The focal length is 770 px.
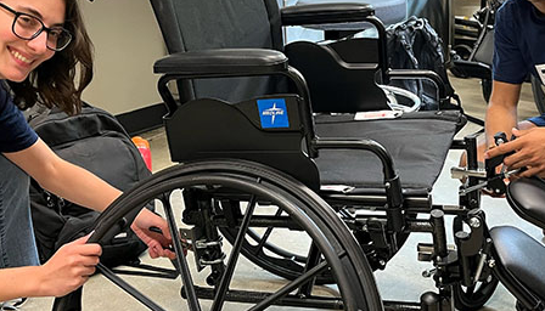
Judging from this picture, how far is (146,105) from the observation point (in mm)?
3657

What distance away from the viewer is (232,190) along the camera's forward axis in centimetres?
145

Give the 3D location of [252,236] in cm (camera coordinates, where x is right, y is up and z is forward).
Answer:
(-6, -23, 219)

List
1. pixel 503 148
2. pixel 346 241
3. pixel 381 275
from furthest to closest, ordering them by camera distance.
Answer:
pixel 381 275, pixel 503 148, pixel 346 241

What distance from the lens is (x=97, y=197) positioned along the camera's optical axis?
1.61m

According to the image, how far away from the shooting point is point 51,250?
86.4 inches

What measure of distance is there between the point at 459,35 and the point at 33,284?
3.62 meters

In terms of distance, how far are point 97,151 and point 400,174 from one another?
111 cm

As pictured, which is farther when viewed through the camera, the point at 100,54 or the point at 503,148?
the point at 100,54

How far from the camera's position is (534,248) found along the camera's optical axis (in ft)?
4.96

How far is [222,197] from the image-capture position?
1483 millimetres

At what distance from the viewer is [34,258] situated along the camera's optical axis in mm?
1718

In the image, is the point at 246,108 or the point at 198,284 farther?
the point at 198,284

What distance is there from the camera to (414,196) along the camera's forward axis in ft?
4.76

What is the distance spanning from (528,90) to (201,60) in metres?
2.97

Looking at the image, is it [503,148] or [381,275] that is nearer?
[503,148]

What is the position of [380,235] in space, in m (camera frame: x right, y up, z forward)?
(0.21, -0.15, 1.48)

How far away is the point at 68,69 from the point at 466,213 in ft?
2.67

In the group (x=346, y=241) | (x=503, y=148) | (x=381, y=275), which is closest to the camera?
(x=346, y=241)

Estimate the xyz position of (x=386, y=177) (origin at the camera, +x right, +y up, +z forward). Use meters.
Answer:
(0.21, -0.04, 1.39)

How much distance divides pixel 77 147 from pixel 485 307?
126 centimetres

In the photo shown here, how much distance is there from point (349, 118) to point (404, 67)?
4.23ft

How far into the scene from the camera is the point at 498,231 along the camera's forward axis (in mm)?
1514
